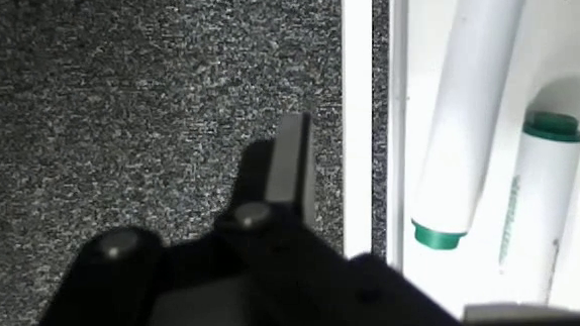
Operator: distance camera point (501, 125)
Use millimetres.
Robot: ~198 mm
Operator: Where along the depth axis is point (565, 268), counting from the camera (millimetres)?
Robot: ~207 mm
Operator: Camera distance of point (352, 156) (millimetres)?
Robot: ~878 mm
